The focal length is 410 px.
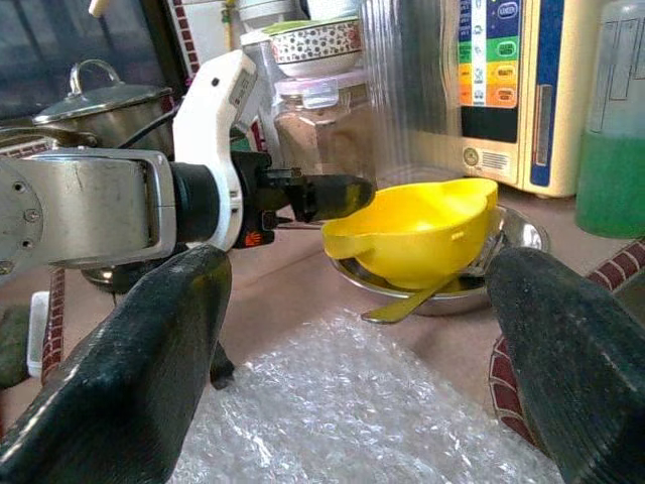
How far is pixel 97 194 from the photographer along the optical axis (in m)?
0.18

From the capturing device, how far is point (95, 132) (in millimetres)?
546

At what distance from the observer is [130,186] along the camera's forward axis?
18.9 cm

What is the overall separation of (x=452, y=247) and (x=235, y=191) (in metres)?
0.14

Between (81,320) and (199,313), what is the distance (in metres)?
0.34

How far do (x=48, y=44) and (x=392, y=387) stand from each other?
87.1 centimetres

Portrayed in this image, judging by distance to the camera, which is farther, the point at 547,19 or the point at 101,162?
the point at 547,19

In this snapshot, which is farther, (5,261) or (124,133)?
(124,133)

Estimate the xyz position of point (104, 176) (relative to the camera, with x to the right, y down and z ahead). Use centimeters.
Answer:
(-9.7, -2.8, 18.0)

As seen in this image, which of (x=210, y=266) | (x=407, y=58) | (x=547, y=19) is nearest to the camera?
(x=210, y=266)

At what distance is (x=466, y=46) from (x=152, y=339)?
16.09 inches

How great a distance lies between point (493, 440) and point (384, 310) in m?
0.08

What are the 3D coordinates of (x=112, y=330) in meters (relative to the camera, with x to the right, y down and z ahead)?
(-0.032, 0.014, 0.062)

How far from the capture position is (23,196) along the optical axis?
0.530 ft

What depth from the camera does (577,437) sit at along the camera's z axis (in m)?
0.07

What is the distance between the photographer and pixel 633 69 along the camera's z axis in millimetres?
272

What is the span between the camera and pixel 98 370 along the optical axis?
56 millimetres

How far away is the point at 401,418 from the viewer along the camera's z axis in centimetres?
18.8

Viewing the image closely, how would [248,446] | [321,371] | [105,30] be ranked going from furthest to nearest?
[105,30], [321,371], [248,446]

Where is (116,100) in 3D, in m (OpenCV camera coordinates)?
(-0.276, -0.186, 0.541)

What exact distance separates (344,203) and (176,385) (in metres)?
0.20

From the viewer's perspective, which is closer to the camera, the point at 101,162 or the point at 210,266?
the point at 210,266

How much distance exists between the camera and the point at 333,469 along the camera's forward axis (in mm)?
173
